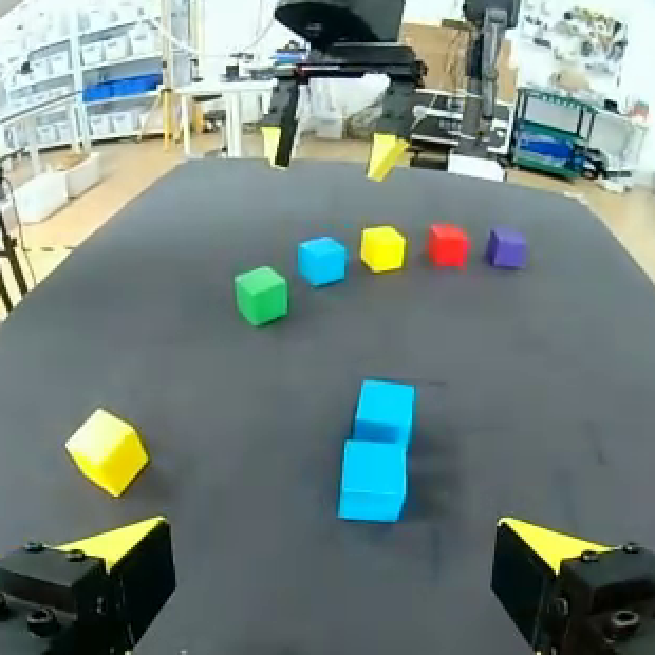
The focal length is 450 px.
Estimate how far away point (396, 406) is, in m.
0.242
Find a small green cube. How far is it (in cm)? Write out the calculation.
Pixel: (263, 290)
Edge pixels: (254, 272), (270, 320)
Apparent size = sqrt((270 - 254)^2 + (320 - 272)^2) = 51 px
Actual size: about 3.9 cm
Distance from the camera = focal length * actual size / apparent size = 450 * 3.9 / 51 = 34.4 cm
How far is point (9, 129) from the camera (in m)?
3.245
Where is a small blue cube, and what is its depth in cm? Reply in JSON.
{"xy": [320, 256], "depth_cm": 36.6}
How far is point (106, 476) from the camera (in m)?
0.203
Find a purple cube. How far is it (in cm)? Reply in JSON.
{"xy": [508, 248], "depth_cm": 42.0}
